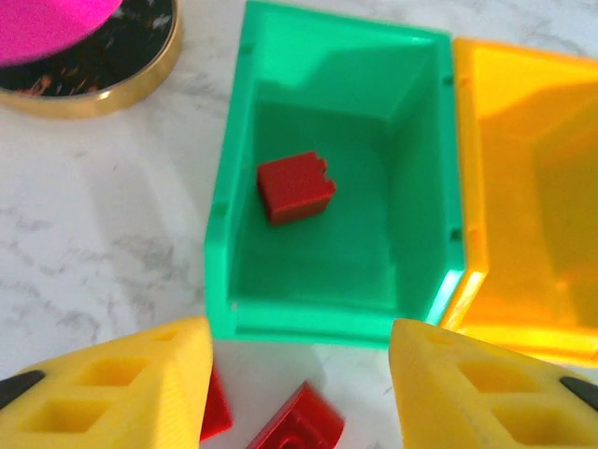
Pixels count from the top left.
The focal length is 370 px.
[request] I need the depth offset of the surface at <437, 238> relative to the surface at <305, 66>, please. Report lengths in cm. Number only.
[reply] -5.4
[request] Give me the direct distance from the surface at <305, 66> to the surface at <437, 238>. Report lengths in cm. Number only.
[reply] 13.7
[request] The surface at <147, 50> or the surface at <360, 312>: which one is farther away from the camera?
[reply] surface at <147, 50>
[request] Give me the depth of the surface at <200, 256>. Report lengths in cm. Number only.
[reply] 23.6
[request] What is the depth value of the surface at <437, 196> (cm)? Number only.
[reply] 18.7
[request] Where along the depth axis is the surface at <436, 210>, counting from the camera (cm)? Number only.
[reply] 18.7
